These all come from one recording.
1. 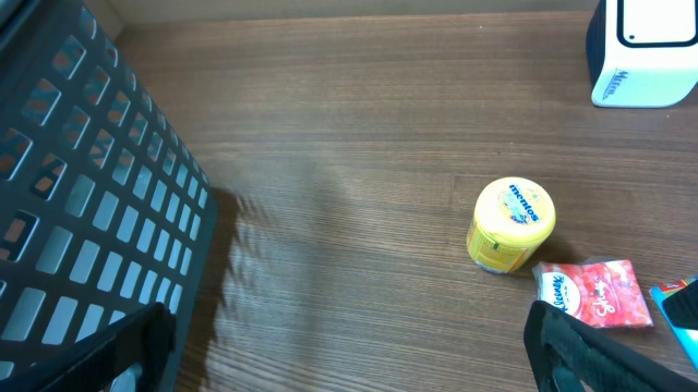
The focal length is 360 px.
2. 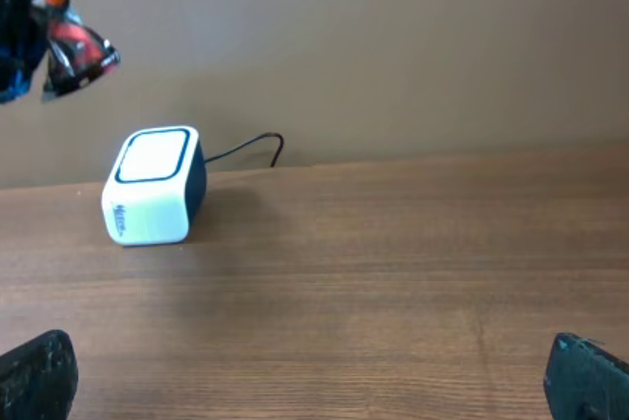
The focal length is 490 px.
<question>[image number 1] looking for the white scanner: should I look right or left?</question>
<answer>right</answer>
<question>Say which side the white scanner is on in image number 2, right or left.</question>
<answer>left</answer>
